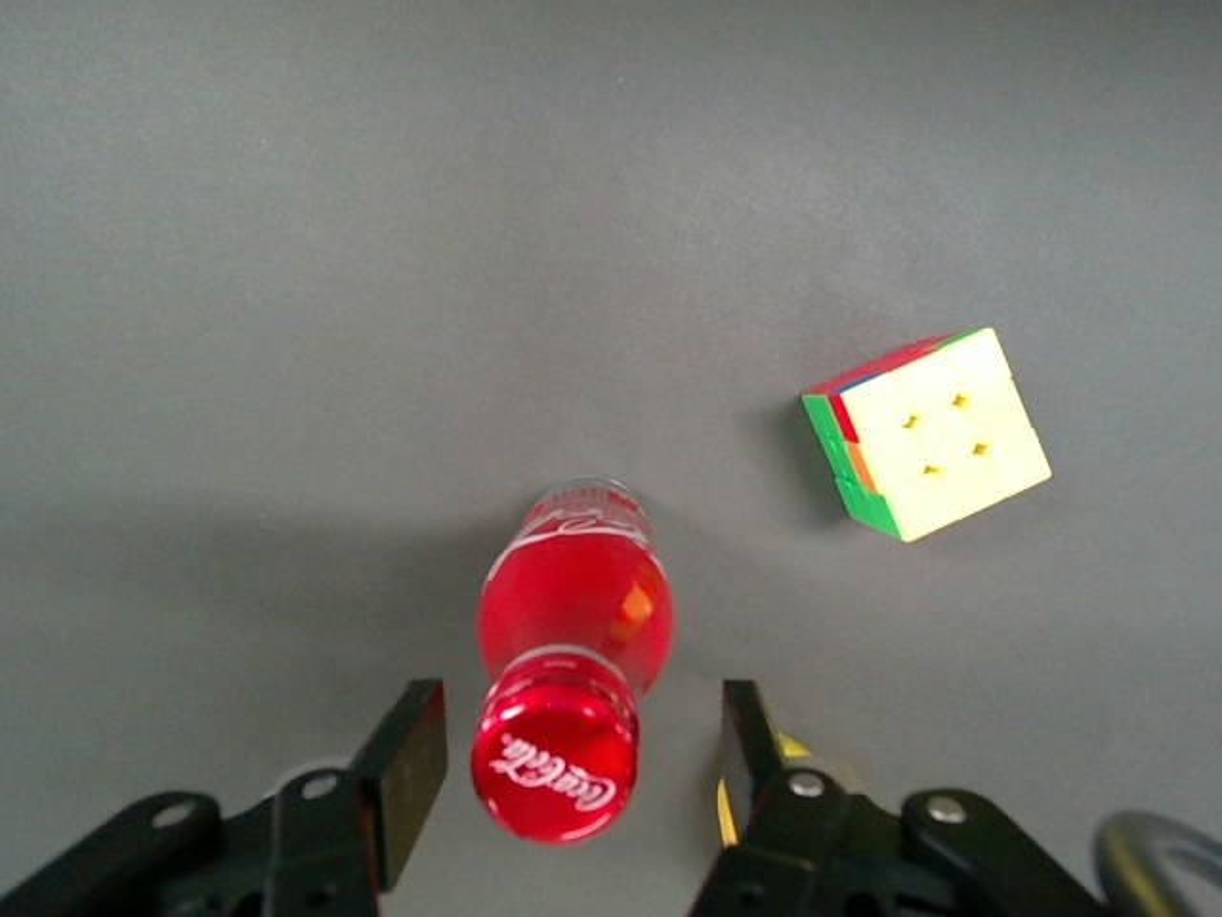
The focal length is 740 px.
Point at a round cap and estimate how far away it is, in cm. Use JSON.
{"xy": [554, 755], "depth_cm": 11.3}
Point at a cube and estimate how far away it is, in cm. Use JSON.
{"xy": [927, 438], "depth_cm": 22.4}
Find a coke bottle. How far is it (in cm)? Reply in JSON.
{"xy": [575, 625], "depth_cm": 14.3}
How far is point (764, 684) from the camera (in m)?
0.276
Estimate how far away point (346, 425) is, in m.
0.262
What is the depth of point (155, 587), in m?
0.267
